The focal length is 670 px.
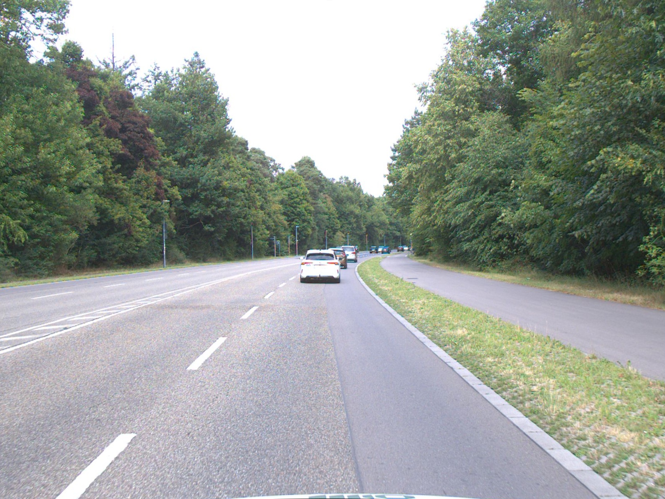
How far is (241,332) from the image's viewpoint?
39.2 ft

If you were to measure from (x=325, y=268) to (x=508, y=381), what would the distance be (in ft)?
68.1

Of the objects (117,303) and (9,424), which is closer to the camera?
(9,424)

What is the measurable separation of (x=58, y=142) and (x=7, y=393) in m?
32.0

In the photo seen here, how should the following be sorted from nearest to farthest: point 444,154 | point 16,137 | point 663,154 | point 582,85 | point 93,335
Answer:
1. point 93,335
2. point 663,154
3. point 582,85
4. point 16,137
5. point 444,154

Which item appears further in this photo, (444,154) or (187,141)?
(187,141)

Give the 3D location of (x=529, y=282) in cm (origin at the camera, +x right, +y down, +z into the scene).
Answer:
(747, 118, 2553)

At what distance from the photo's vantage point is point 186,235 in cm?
6960

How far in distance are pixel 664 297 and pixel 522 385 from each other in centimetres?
1060

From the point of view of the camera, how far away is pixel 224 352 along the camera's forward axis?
31.9 feet

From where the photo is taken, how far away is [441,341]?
10996mm

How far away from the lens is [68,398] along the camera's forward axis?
6.68 metres

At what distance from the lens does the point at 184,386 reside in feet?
23.7

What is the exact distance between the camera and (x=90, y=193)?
125ft

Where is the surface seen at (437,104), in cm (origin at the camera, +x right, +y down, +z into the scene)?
(752, -994, 4834)

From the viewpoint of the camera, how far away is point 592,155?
20231 millimetres

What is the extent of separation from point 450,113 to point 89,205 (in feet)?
80.4

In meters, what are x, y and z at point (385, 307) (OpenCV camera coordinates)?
(1.39, 1.44, 17.57)

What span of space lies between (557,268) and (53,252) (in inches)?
1041

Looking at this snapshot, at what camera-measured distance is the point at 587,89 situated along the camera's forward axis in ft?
65.9

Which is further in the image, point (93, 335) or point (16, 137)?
point (16, 137)

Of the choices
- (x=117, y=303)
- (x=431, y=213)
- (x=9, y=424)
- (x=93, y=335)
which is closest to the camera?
(x=9, y=424)

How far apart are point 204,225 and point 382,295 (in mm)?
53957
